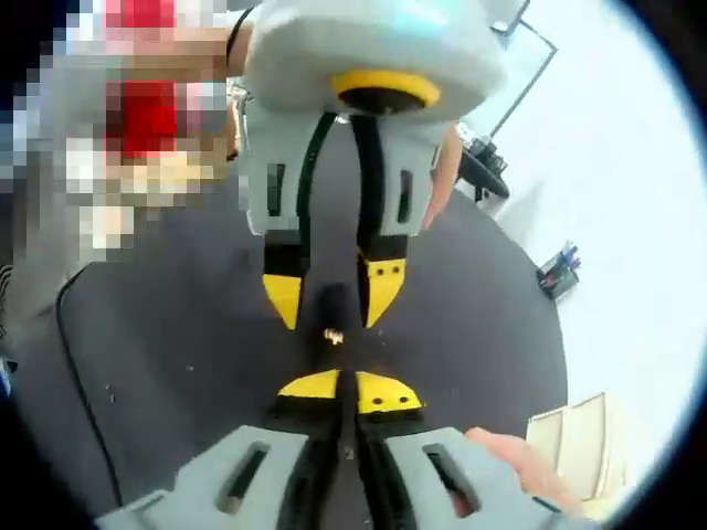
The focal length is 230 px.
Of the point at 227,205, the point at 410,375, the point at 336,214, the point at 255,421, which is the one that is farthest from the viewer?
the point at 336,214

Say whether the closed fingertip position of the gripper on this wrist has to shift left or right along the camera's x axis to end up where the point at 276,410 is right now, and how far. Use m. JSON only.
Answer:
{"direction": "left", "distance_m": 0.038}

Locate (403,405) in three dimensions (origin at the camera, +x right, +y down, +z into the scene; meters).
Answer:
(0.019, 0.052, 0.073)

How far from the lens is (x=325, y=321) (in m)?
0.17

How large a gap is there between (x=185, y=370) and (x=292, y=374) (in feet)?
0.23

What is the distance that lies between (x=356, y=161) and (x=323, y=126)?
0.27 metres

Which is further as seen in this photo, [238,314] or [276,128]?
[238,314]

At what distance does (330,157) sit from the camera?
1.044ft

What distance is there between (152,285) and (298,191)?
12.7cm

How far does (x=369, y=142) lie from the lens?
0.10 metres

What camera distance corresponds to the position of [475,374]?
195 millimetres

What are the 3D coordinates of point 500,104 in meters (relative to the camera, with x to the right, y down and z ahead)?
(1.369, -1.470, 1.430)

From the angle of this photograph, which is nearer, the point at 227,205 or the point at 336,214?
the point at 227,205

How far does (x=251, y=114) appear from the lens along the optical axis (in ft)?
0.25

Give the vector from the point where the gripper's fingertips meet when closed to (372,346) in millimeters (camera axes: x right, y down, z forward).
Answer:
(5, 7, 44)

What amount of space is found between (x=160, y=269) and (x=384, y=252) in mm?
156

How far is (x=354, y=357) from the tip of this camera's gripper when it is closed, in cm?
3.6

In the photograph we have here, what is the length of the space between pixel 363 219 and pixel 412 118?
0.197 ft

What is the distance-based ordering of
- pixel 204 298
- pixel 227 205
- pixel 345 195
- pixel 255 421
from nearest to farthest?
pixel 255 421 → pixel 204 298 → pixel 227 205 → pixel 345 195

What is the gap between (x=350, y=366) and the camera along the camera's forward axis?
0.15m

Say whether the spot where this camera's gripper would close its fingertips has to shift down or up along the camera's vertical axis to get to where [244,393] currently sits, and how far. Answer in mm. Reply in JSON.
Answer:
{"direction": "down", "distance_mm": 22}

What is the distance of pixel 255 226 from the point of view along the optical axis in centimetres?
10.3

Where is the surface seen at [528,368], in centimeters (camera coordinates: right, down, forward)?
(25.4, 14.9, 23.9)

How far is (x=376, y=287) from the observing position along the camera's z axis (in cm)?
13.0

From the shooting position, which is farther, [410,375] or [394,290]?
[410,375]

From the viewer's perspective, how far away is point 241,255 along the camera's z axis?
0.549 feet

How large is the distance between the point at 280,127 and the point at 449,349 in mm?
221
